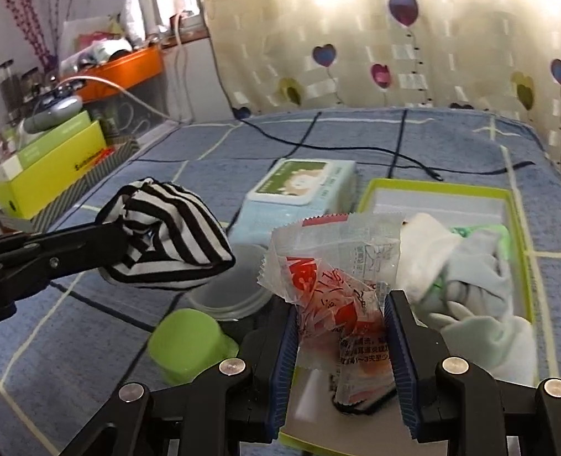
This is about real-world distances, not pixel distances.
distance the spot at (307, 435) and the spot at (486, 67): 62.2 centimeters
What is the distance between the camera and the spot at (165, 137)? 71.5 centimeters
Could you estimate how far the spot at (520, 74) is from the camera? 45.8 centimeters
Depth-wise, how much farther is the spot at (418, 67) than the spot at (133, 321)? 25.2 centimeters
